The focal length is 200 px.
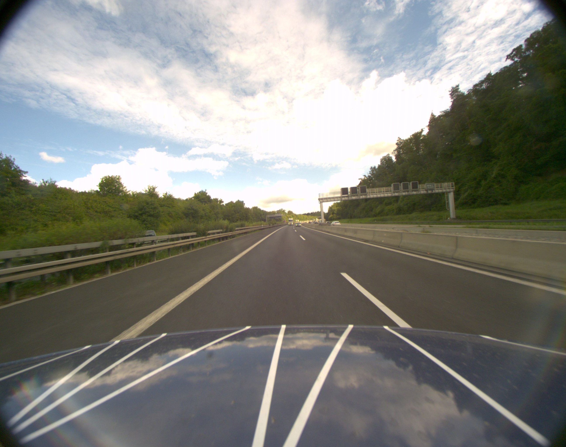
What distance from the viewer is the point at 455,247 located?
744 centimetres

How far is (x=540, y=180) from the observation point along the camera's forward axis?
125 ft

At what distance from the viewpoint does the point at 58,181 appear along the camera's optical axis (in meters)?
39.3

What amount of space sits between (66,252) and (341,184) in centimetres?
4073

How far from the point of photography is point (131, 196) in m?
42.9

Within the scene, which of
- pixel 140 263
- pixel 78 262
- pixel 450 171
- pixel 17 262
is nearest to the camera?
pixel 17 262

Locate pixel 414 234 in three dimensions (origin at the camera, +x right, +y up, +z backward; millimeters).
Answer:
(7825, -541, -11915)

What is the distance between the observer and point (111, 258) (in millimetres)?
7324

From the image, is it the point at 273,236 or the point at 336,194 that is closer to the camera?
the point at 273,236

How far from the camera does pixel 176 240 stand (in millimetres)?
14163

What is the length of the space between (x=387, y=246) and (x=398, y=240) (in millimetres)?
972

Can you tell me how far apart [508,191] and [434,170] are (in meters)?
33.6

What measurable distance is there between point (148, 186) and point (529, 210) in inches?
2984

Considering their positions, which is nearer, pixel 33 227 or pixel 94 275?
pixel 94 275

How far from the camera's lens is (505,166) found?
137 feet

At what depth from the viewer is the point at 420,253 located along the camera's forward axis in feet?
30.0

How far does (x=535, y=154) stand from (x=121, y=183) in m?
86.2

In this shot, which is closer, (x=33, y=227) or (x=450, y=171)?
(x=33, y=227)

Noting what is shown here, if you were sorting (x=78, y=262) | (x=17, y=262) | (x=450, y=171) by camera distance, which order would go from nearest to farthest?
(x=17, y=262) → (x=78, y=262) → (x=450, y=171)

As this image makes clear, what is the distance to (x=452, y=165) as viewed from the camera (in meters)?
67.3

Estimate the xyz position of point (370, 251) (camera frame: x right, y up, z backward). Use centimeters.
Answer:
(457, -136, -1051)

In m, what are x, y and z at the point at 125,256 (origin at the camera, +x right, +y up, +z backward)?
(-6.39, -1.23, -8.00)

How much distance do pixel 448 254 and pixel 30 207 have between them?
43.0 metres
